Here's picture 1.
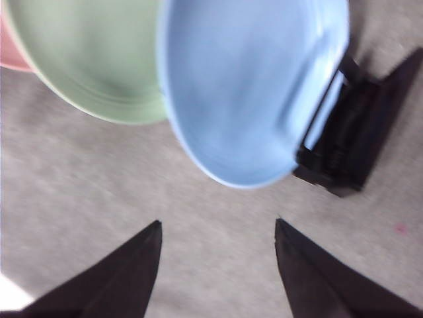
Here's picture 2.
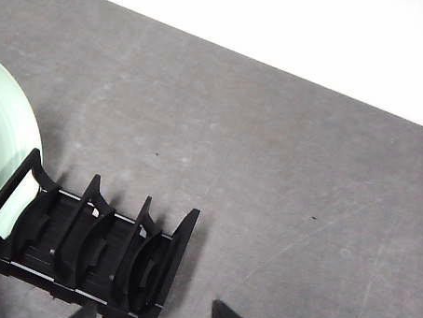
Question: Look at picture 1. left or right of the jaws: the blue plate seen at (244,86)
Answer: right

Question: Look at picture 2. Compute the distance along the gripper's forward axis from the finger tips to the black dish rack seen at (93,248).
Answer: 308 mm

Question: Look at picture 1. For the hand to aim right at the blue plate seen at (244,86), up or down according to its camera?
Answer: up

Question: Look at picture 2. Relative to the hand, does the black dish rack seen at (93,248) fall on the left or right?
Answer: left

